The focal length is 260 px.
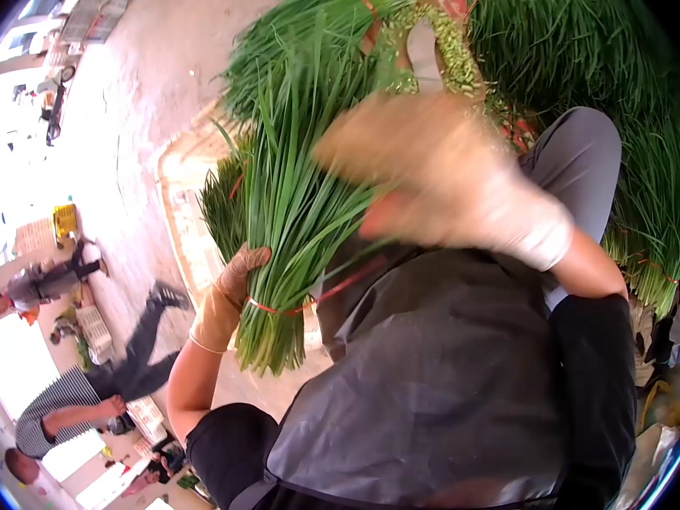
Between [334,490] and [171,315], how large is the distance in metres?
1.669

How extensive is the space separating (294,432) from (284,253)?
0.651 ft

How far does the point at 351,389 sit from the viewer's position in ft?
0.736

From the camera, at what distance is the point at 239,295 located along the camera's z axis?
0.340 metres

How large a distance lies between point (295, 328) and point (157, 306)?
1273 millimetres

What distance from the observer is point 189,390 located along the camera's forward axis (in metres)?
0.288

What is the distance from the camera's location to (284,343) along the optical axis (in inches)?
13.33

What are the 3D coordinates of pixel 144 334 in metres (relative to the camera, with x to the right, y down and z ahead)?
(-0.991, 0.398, 1.002)

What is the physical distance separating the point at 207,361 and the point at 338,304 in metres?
0.250

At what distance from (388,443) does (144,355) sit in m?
1.308

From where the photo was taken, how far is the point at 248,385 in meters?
1.353

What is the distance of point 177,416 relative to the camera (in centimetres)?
27.1

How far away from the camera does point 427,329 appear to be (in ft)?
0.798

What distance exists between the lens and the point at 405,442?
0.160 metres

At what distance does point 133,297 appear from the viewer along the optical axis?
176.3cm

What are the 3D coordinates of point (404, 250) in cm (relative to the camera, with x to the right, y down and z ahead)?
(11.2, -0.8, 44.1)

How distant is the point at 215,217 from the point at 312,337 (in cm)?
54.4

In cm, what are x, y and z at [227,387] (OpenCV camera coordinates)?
(-68.3, 80.6, 133.9)
